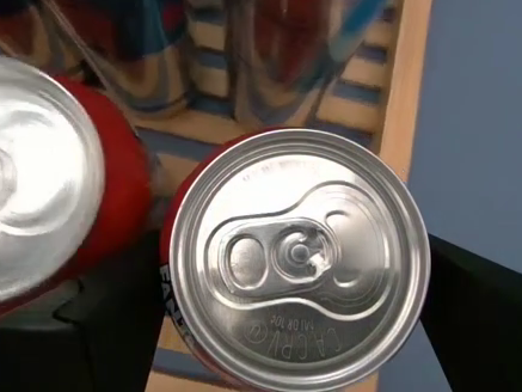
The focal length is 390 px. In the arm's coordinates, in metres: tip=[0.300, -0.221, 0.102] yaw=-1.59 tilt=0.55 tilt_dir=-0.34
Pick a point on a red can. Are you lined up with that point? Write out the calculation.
Red can: at (299, 255)
Going straight down, the gripper lands at: (288, 248)
Offset right in the picture ~ -0.005 m, after correcting for the viewing angle (in raw pixels, the point is right of the landing spot)
Offset up in the picture ~ -0.001 m
Picture right, in the arm's axes = (cos(yaw), sin(yaw)) = (cos(-1.59), sin(-1.59)) = (-0.019, -1.000)
Picture up, in the arm's axes = (-sin(yaw), cos(yaw)) = (1.000, -0.019)
Move = offset right * picture right + offset up * picture up = -0.005 * (-0.019, -1.000) + (-0.001) * (1.000, -0.019) = (-0.001, 0.005) m
Goal = tip + move = (0.300, -0.221) + (-0.001, 0.005) = (0.299, -0.216) m
Length of the move = sqrt((-0.001)**2 + 0.005**2) = 0.005 m
Lined up (within 0.02 m)? 0.005 < 0.02, so yes
